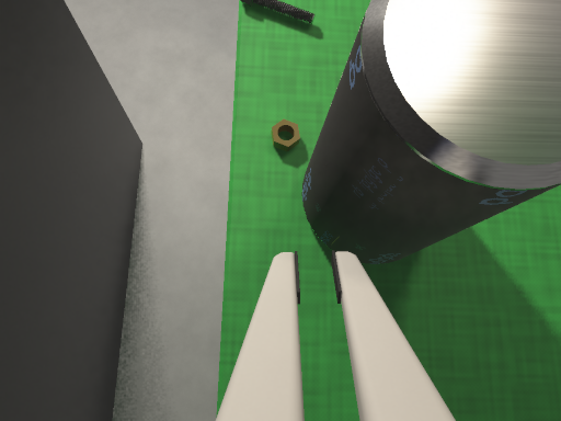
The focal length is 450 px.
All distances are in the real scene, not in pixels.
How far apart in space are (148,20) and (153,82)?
160 millimetres

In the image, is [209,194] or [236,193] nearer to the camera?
[236,193]

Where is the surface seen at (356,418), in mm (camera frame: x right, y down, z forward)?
(33, 89, 193)

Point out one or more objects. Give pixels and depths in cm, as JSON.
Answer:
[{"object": "can", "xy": [437, 124], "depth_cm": 9.6}, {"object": "nut", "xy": [286, 127], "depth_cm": 22.2}, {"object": "bolt", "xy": [284, 9], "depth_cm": 23.6}]

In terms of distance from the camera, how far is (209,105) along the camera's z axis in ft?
3.212

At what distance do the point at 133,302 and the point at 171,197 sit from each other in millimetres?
218

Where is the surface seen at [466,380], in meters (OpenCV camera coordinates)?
(0.083, 0.076, 0.201)

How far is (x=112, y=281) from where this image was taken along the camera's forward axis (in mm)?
772

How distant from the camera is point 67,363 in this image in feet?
1.937

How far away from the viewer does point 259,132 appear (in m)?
0.225

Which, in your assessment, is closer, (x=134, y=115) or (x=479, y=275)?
(x=479, y=275)

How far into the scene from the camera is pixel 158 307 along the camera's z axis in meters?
0.862

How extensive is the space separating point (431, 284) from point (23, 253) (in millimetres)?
421

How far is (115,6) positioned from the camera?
1026mm

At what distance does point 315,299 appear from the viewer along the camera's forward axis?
8.08 inches

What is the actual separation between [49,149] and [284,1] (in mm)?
381

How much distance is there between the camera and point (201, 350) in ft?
2.780

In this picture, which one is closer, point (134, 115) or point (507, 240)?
point (507, 240)
